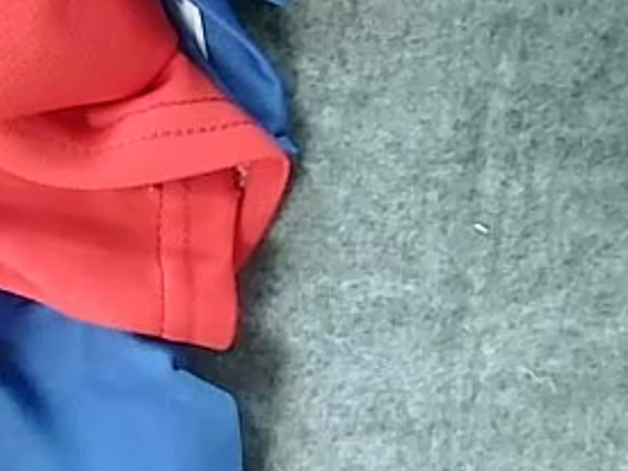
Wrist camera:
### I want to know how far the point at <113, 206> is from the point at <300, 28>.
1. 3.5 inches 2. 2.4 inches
2. 2.4 inches

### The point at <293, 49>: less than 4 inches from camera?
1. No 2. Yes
1. No

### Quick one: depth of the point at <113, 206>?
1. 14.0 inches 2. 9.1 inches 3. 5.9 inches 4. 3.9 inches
2. 9.1 inches

